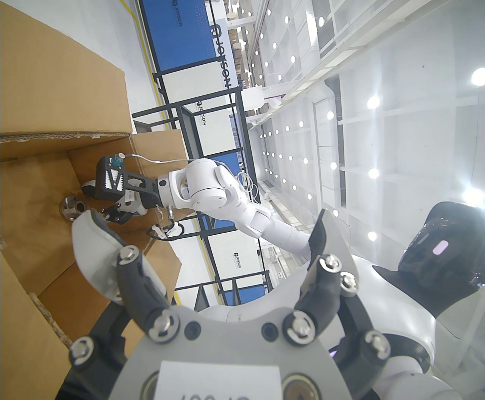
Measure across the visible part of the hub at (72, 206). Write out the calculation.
Actual span ≈ 4.4 cm
Opposite edges: (62, 214), (80, 200)
Span in the image = √((80 − 62)² + (214 − 200)²) = 23 px
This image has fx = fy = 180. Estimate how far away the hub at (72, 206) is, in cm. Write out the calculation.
Distance = focal length × actual span ÷ span in the image = 180 × 4.4 ÷ 23 = 34.4 cm
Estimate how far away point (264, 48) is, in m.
6.167
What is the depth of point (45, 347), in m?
0.142
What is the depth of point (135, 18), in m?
2.265
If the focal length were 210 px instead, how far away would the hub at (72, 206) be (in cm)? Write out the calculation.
Distance = focal length × actual span ÷ span in the image = 210 × 4.4 ÷ 23 = 40.2 cm
